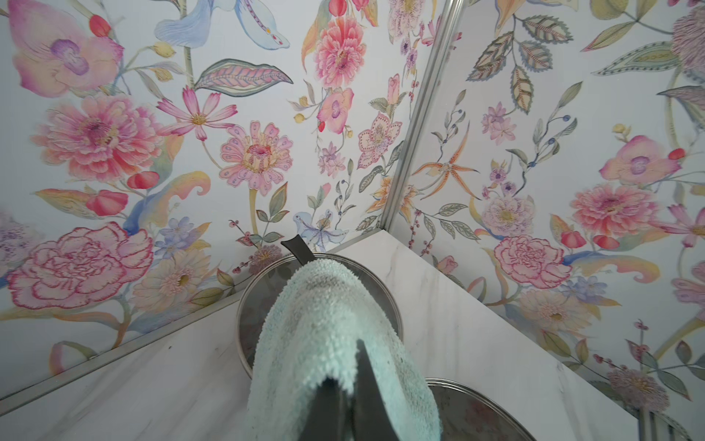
1. Along the viewing direction, how far away is the spot at pixel 613,55?
A) 22.0 centimeters B) 46.2 centimeters
B
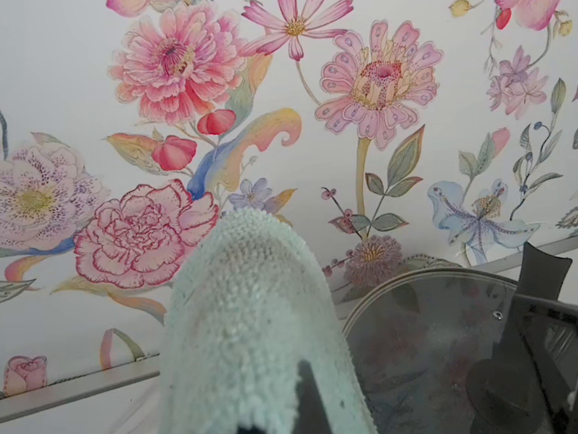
2. Along the viewing direction, how far away is the spot at pixel 514,111?
A) 54.1 centimeters B) 115.8 centimeters
A
